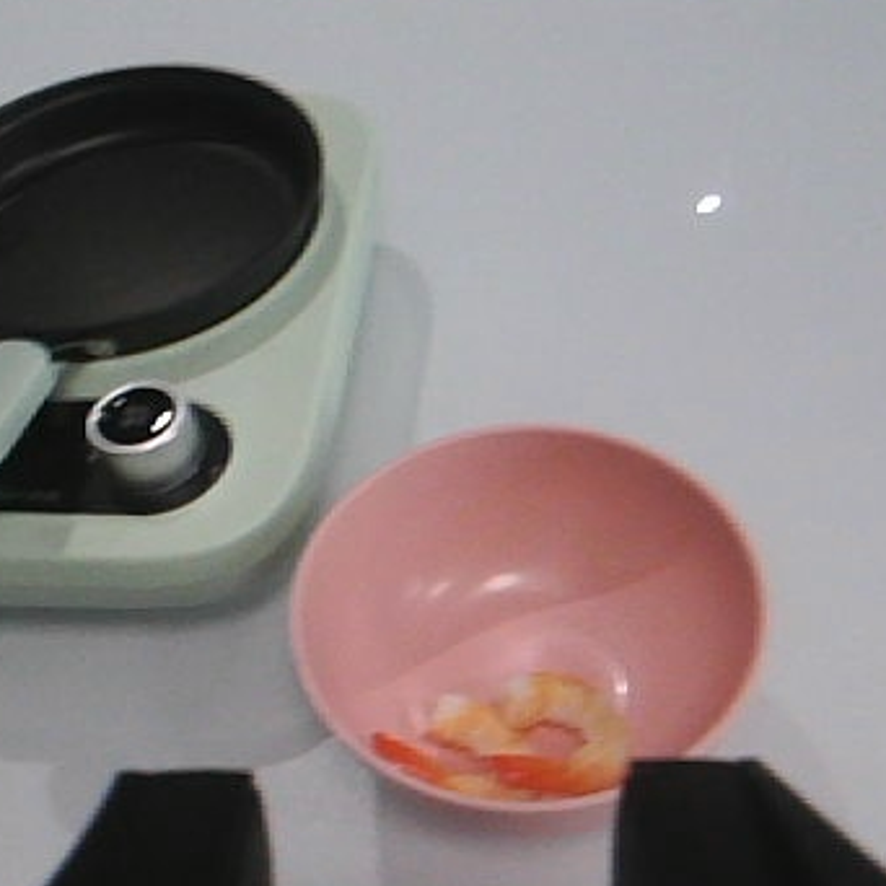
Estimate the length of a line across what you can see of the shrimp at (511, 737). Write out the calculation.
True size ~ 7.5 cm
Endpoints: (374, 737), (630, 737)
Size in the image = 630 - 374 = 256 px
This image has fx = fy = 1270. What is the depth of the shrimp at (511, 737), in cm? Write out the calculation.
Distance = focal length * true size / size in the image = 1270 * 7.5 / 256 = 37.2 cm
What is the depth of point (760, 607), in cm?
34.4
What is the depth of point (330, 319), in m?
0.440
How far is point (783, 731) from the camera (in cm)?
38.2
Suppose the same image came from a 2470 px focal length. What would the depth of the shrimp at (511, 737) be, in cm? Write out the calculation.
Distance = focal length * true size / size in the image = 2470 * 7.5 / 256 = 72.4 cm
